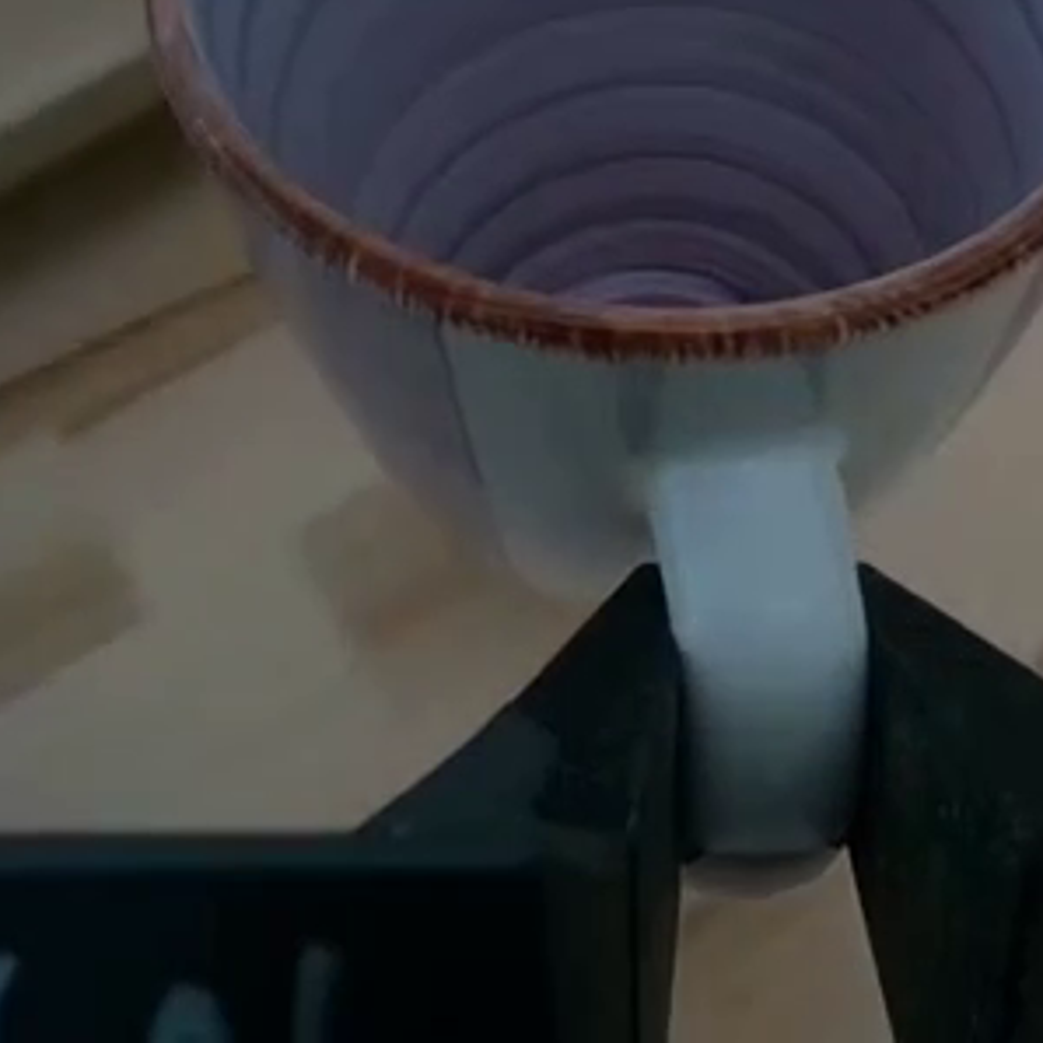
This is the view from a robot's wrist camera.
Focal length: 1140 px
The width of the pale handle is 1.4 cm.
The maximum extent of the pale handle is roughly 3.3 cm.
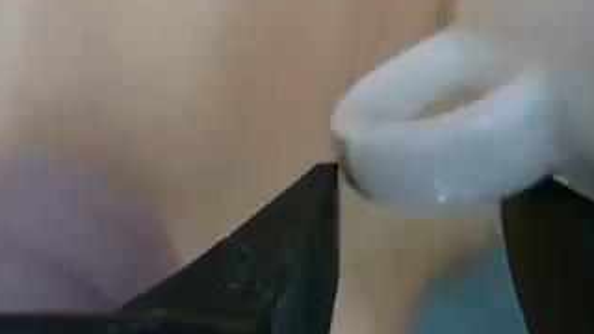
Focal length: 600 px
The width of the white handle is 3.2 cm.
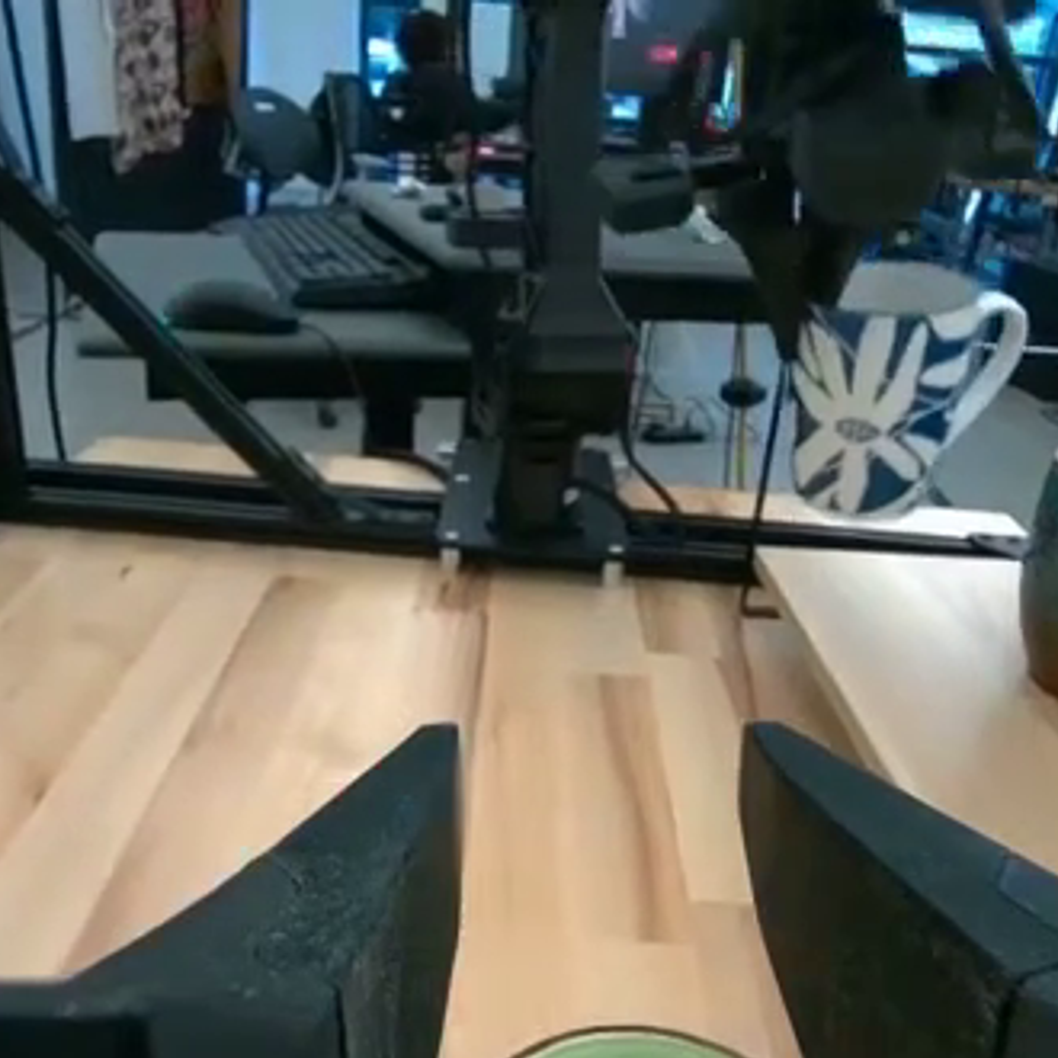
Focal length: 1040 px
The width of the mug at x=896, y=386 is 12.4 cm.
